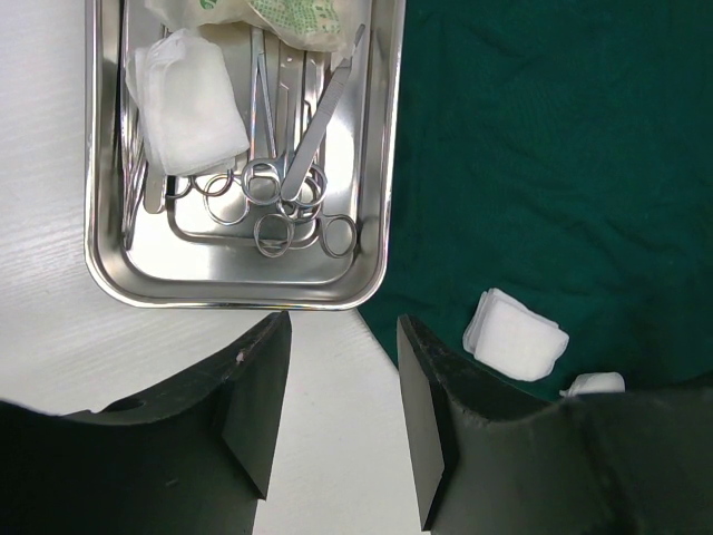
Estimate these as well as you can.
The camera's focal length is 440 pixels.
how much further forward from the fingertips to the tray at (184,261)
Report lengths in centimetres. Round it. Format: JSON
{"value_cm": 9}
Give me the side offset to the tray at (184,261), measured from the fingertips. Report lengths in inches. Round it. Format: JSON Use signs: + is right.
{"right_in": -4}
